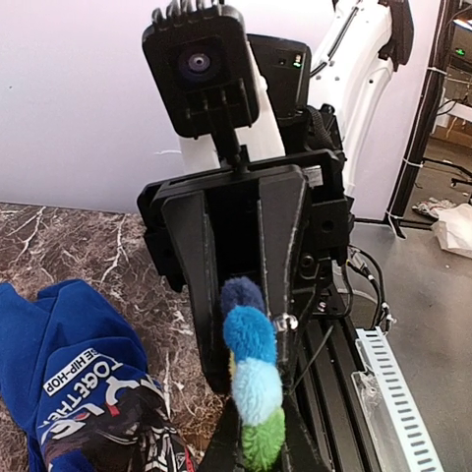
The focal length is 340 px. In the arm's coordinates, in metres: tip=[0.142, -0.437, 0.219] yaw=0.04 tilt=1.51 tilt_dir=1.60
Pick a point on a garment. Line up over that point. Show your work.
Garment: at (65, 361)
Spot straight below the gripper: (253, 412)
Offset right in the picture: about -0.144 m
Offset up in the picture: about 0.112 m
Picture right, in the arm's axes = (cos(yaw), sin(yaw)) = (cos(0.04), sin(0.04)) = (0.999, 0.040)
Picture up, in the arm's axes = (-sin(yaw), cos(yaw)) = (-0.040, 0.999)
Move = offset right * picture right + offset up * picture up = -0.144 * (0.999, 0.040) + 0.112 * (-0.040, 0.999) = (-0.148, 0.106) m
New position = tip + move = (0.142, -0.437) + (-0.148, 0.106) = (-0.006, -0.331) m
Length of the move = sqrt((-0.148)^2 + 0.106^2) = 0.182 m
Already lined up (within 0.02 m)? 0.182 >= 0.02, so no
